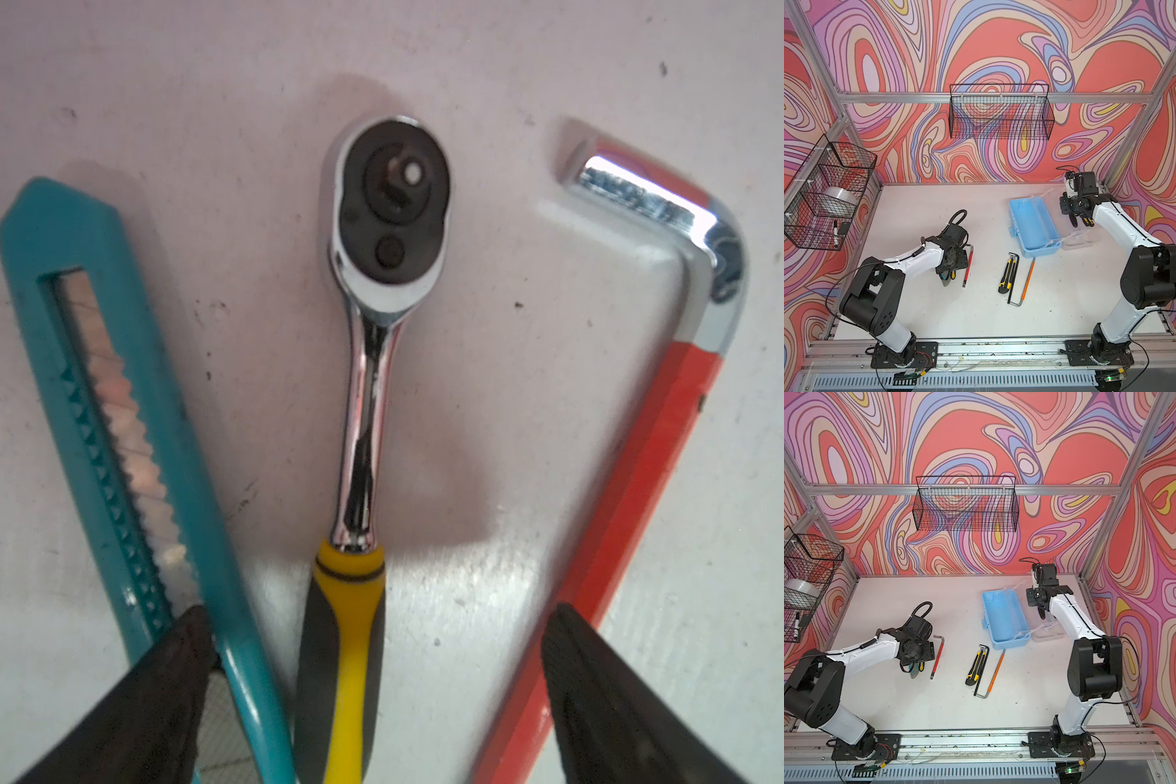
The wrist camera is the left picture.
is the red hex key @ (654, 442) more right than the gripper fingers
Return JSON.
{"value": true}
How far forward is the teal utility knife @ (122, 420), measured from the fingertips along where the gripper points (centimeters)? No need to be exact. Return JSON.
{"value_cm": 3}
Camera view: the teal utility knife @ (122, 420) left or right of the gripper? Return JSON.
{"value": "left"}
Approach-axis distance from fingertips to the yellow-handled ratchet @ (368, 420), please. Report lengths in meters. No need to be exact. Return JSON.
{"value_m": 0.02}
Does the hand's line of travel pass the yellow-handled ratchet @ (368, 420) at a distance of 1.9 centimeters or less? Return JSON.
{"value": false}
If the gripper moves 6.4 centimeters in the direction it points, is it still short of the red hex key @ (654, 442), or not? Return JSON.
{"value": false}
